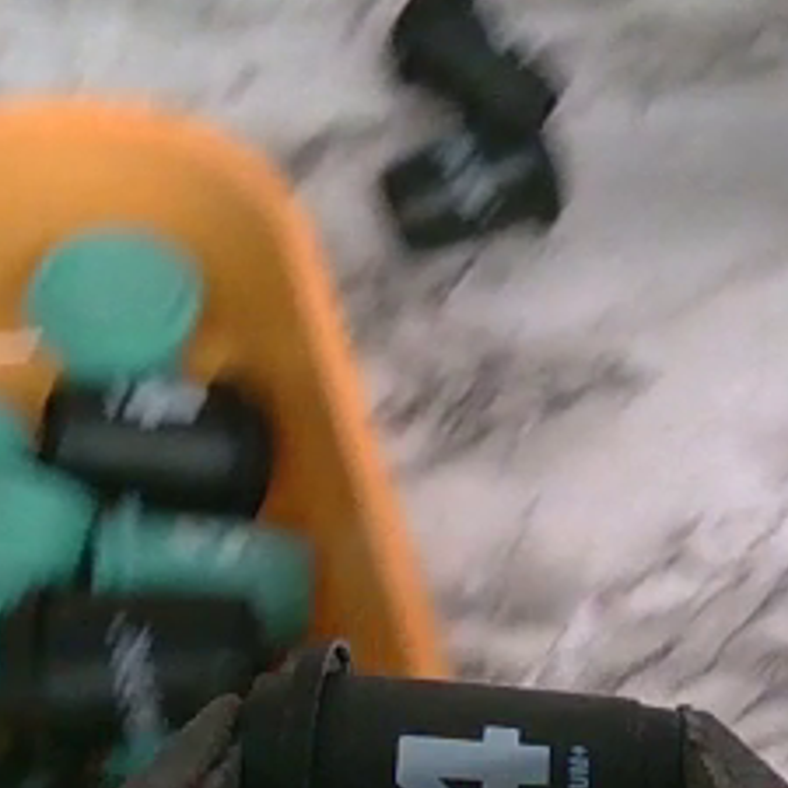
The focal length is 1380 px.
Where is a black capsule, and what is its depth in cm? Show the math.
Position in the image: (176, 443)
Edges: (43, 448), (271, 448)
Apparent size = 271 - 43 = 228 px
True size ≈ 4.5 cm
Depth = focal length × true size / apparent size = 1380 × 4.5 / 228 = 27.2 cm
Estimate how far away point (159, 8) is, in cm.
38.4
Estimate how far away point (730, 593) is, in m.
0.316
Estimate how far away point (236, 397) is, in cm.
28.4
